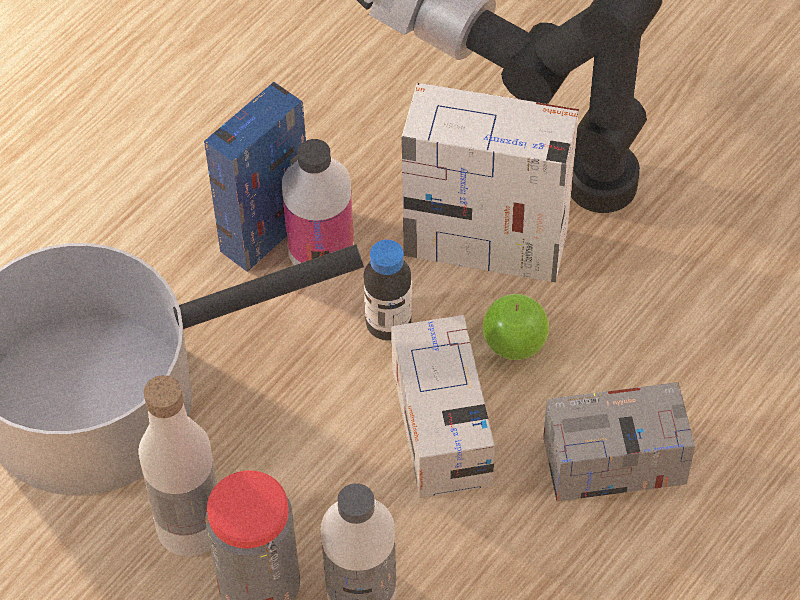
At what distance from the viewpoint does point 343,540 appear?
1681 mm

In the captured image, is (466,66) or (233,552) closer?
(233,552)

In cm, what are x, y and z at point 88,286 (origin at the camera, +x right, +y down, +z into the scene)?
(-28.9, -1.3, 191.7)

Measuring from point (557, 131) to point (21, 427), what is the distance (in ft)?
1.762

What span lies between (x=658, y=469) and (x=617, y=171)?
322 millimetres

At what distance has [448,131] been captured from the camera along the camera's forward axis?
1.843 metres

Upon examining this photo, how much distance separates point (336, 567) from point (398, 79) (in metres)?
0.610

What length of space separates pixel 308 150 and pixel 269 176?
5.7 cm

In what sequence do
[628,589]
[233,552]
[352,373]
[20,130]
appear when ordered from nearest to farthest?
[233,552], [628,589], [352,373], [20,130]

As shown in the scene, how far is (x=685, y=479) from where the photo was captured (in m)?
1.844

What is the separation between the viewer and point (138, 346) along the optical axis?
193.7 cm

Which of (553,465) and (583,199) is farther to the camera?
(583,199)

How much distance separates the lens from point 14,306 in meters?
1.900

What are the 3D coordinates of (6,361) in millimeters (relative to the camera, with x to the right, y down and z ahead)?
(-368, 57, 1929)

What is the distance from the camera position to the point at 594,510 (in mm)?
1839

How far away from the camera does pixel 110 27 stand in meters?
2.163

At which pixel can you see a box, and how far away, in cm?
(442, 406), 181.6 cm

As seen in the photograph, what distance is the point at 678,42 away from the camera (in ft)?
7.028
